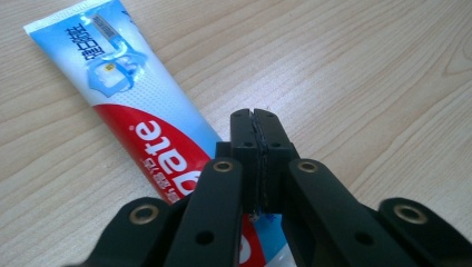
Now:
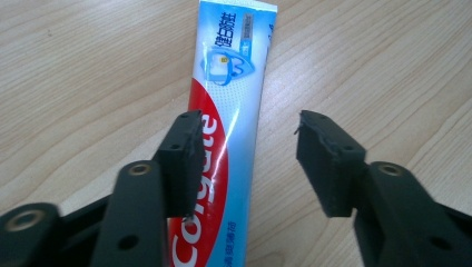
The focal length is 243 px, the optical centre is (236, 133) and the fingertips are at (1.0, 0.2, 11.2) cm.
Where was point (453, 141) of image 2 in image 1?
[402, 161]
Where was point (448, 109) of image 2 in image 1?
[399, 125]
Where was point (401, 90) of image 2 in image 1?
[350, 103]
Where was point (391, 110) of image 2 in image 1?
[338, 124]
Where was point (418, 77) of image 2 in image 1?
[370, 89]
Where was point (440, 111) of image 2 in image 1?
[391, 127]
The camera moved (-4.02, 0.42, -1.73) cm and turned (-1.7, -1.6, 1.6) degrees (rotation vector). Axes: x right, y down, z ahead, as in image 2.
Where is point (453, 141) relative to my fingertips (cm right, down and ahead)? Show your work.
Same point in image 1: (402, 161)
Lens distortion: small
Without the rotation = (402, 161) rotated by (1.7, 1.6, -1.6) degrees = (412, 149)
Parallax in x = 412 - 453 = -41 px
Pixels from centre = 412 - 236 = 176 px
Depth = (focal length * move right - pixels from centre * move ahead) / parallax = (243 * (-4.02) - 176 * (-1.73)) / (-41) = (-976.86 - (-304.48)) / (-41) = -672.38 / (-41) = 16.4 cm
Right of the camera: about 14.9 cm
Down from the camera: about 0.6 cm
Offset = (right, down, depth) - fingertips = (14.9, 0.6, 16.4) - (1.0, 0.2, 11.2) = (13.9, 0.4, 5.2) cm
Between the fingers? no
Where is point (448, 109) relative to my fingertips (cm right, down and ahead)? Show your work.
Same point in image 1: (399, 125)
Lens distortion: small
Without the rotation = (399, 125) rotated by (1.7, 1.6, -1.6) degrees = (409, 113)
Parallax in x = 409 - 448 = -39 px
Pixels from centre = 409 - 236 = 173 px
Depth = (focal length * move right - pixels from centre * move ahead) / parallax = (243 * (-4.02) - 173 * (-1.73)) / (-39) = (-976.86 - (-299.29)) / (-39) = -677.57 / (-39) = 17.4 cm
Right of the camera: about 15.4 cm
Down from the camera: about -1.8 cm
Offset = (right, down, depth) - fingertips = (15.4, -1.8, 17.4) - (1.0, 0.2, 11.2) = (14.4, -2.0, 6.2) cm
Between the fingers? no
